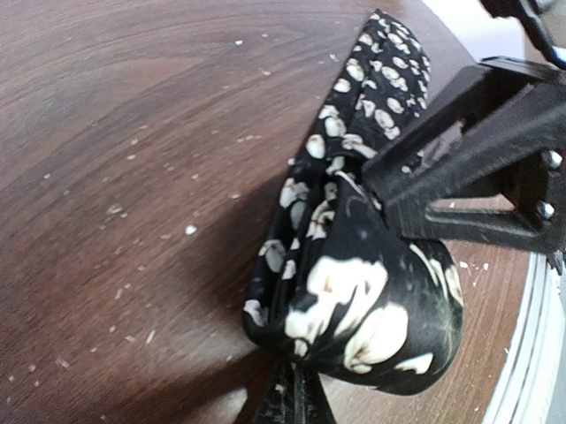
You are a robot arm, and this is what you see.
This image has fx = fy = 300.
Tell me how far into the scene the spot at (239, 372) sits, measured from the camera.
The camera is 3.6 in from the spot at (239, 372).
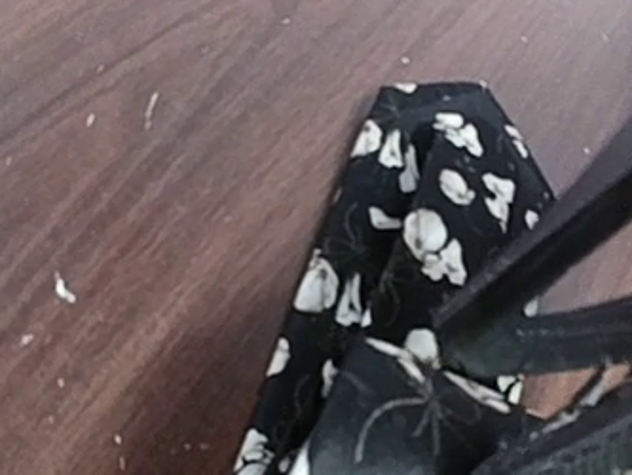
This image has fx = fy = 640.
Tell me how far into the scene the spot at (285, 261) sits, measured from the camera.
The camera is 7.1 in from the spot at (285, 261).
